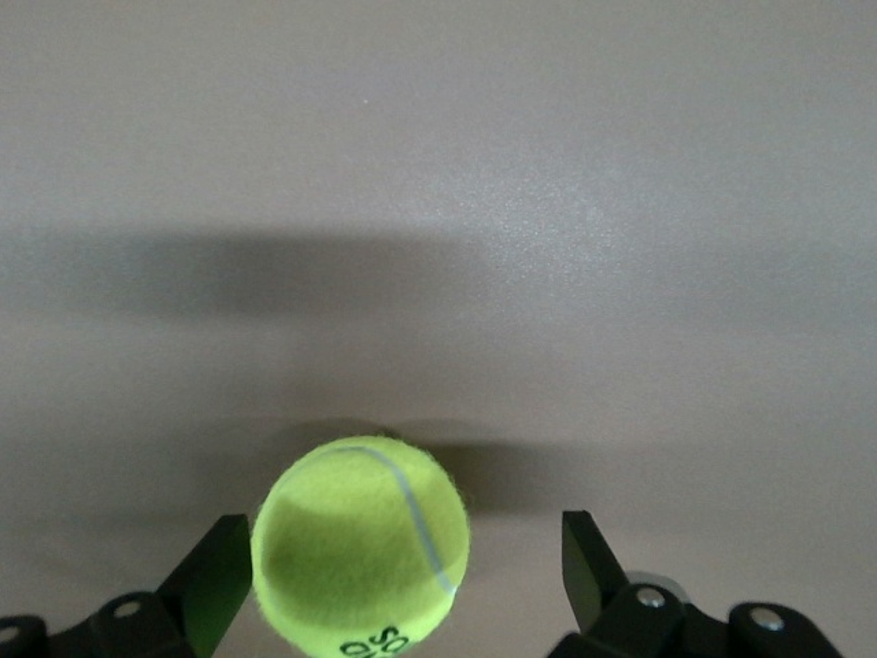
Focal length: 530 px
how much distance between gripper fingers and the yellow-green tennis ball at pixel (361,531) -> 2.1 centimetres
